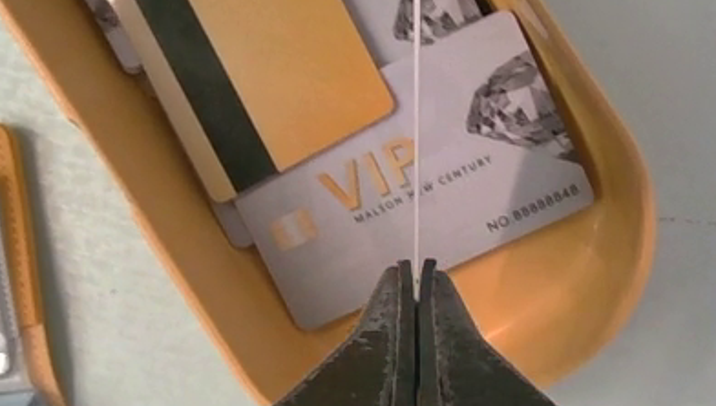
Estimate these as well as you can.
Range to pixel x=636, y=92?
(a) 109 mm (b) 200 mm
-> (b) 200 mm
Depth estimate for pixel x=154, y=370, please.
(a) 231 mm (b) 46 mm (c) 135 mm (d) 79 mm
-> (a) 231 mm
I'd like to know the distance between pixel x=680, y=178 and pixel x=636, y=92. No need to be exact.
-> 25 mm
Guess how far pixel x=300, y=244 is from the lens.
(a) 354 mm (b) 209 mm (c) 599 mm
-> (b) 209 mm
How far into the scene is pixel x=680, y=178, counting from the camera?
(a) 455 mm (b) 302 mm (c) 200 mm (d) 132 mm
-> (c) 200 mm
Not the pixel distance, the real one: how far is pixel x=154, y=370 from pixel x=463, y=96?
(a) 118 mm (b) 60 mm
-> (a) 118 mm
